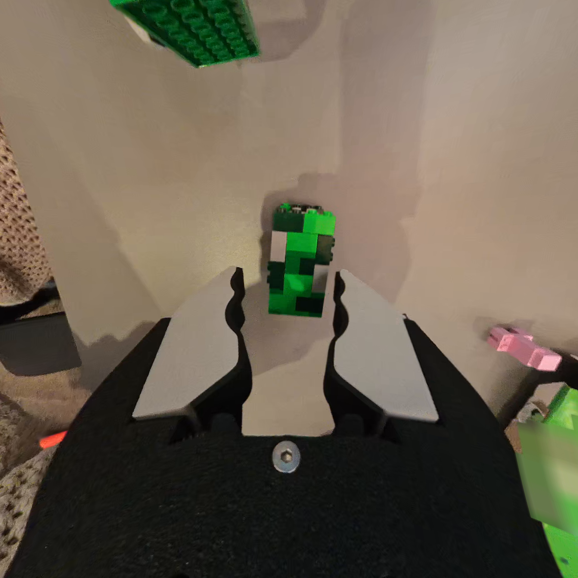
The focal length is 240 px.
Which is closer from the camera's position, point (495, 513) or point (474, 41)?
point (495, 513)

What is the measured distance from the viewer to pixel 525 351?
19.1 centimetres

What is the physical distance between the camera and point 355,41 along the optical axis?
145 mm

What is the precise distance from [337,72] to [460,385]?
18.3cm

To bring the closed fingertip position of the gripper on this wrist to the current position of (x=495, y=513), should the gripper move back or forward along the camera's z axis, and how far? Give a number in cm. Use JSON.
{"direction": "back", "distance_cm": 9.8}

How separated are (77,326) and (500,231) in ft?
1.21

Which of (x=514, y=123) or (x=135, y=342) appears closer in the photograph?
(x=514, y=123)

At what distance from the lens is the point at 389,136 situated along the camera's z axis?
163 mm

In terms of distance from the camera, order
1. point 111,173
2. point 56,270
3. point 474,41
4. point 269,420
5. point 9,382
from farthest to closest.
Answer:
1. point 9,382
2. point 269,420
3. point 56,270
4. point 111,173
5. point 474,41

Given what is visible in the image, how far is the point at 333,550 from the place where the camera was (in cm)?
3.8

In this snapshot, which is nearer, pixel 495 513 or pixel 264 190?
pixel 495 513

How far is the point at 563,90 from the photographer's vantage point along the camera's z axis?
150 mm

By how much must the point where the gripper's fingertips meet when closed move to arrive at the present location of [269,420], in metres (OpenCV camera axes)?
(-0.022, 0.152, 0.121)

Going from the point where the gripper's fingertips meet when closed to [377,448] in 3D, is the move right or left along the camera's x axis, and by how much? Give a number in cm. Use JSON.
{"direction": "right", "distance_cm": 1.8}

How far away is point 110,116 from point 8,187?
150 mm

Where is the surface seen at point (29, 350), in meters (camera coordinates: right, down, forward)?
(-0.398, 0.094, 0.371)

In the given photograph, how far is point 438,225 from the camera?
0.602ft

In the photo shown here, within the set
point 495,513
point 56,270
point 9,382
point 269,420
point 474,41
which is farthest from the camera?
point 9,382

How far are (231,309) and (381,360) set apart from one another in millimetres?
58

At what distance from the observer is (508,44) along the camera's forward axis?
14.3 cm

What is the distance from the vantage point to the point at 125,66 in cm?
15.3

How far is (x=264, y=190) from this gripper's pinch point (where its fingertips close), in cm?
7.4

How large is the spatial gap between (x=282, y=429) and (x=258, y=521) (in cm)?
25.6

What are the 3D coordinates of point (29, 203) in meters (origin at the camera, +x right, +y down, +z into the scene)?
(-0.198, -0.066, 0.186)

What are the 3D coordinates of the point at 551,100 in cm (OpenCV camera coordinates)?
(16.5, -11.9, 15.3)

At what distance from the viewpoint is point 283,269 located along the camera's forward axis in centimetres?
13.3

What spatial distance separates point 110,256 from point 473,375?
34.6 cm
